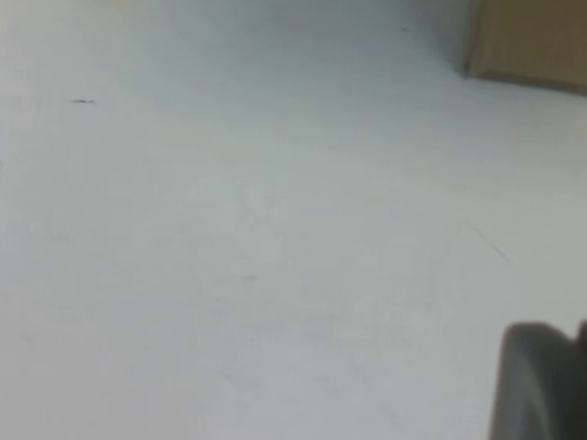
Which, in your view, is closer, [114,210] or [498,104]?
[114,210]

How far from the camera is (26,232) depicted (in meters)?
0.303

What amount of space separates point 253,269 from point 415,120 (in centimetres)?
9.9

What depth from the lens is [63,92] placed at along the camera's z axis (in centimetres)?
36.0

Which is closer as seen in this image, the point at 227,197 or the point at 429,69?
the point at 227,197

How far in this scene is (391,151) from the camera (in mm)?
348

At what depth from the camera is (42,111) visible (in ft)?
1.150

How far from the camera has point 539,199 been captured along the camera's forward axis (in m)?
0.334

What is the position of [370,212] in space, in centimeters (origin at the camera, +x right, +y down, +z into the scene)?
(2.5, -0.3, 32.3)

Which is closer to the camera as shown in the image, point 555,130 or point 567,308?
point 567,308

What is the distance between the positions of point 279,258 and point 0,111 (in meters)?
0.124

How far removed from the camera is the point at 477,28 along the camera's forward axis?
1.207 ft

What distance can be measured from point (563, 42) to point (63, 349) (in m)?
0.212

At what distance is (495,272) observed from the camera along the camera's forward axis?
30.7 cm

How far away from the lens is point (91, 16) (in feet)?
1.314

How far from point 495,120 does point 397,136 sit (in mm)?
38

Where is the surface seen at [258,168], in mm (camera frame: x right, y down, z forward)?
(-12, -18, 336)

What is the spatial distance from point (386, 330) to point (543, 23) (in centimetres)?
14.0

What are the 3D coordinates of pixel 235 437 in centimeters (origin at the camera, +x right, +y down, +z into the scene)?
(-1.5, 5.7, 25.4)

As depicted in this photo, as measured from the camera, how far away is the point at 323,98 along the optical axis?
14.53 inches

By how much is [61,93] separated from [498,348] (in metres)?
0.184
